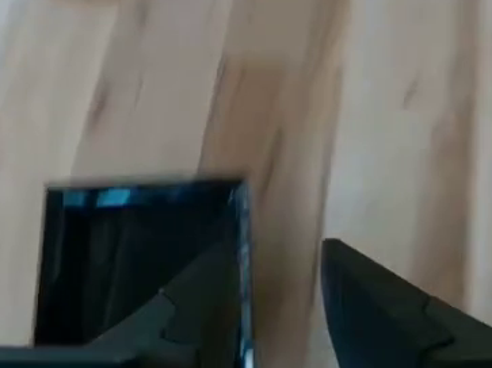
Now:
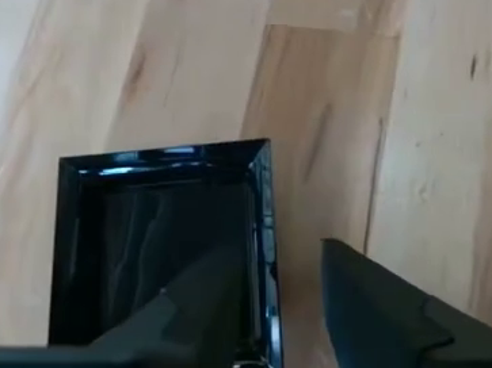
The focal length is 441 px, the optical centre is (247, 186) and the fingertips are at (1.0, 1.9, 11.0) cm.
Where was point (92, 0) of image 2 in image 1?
[56, 33]
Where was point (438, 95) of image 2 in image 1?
[377, 121]
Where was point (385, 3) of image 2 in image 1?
[329, 37]
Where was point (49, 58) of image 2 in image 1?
[14, 89]
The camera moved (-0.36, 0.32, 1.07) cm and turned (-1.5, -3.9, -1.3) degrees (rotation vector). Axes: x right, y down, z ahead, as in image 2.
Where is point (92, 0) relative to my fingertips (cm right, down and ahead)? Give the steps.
Match in image 1: (56, 33)
Lens distortion: small
Corrected for the turn = (56, 33) rotated by (1.5, 3.9, 1.3) degrees = (93, 20)
Shift in y = 20 − 0 = 20 px
Pixels from centre = 20 − 186 = -166 px
Depth = (focal length × move down − pixels from centre × move ahead) ÷ shift = (441 × 0.32 − (-166) × 1.07) ÷ 20 = (141.12 − (-177.62)) ÷ 20 = 318.74 ÷ 20 = 15.9 cm
Right of the camera = (x − centre x) × depth ÷ focal length = (92 − 247) × 15.9 ÷ 441 = -5.6 cm
Down from the camera = (y − centre y) × depth ÷ focal length = (0 − 186) × 15.9 ÷ 441 = -6.7 cm
From the fingertips = (right, down, depth) − fingertips = (-5.6, -6.7, 15.9) − (1.0, 1.9, 11.0) = (-6.6, -8.6, 4.9) cm
Between the fingers? no
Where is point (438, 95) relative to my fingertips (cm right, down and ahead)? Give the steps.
Match in image 1: (377, 121)
Lens distortion: small
Corrected for the turn = (377, 121) rotated by (1.5, 3.9, 1.3) degrees = (413, 111)
Shift in x = 413 − 438 = -25 px
Pixels from centre = 413 − 247 = 166 px
Depth = (focal length × move right − pixels from centre × move ahead) ÷ shift = (441 × (-0.36) − 166 × 1.07) ÷ (-25) = (-158.76 − 177.62) ÷ (-25) = -336.38 ÷ (-25) = 13.5 cm
Right of the camera = (x − centre x) × depth ÷ focal length = (438 − 247) × 13.5 ÷ 441 = 5.8 cm
Down from the camera = (y − centre y) × depth ÷ focal length = (95 − 186) × 13.5 ÷ 441 = -2.8 cm
From the fingertips = (right, down, depth) − fingertips = (5.8, -2.8, 13.5) − (1.0, 1.9, 11.0) = (4.8, -4.7, 2.5) cm
Between the fingers? no
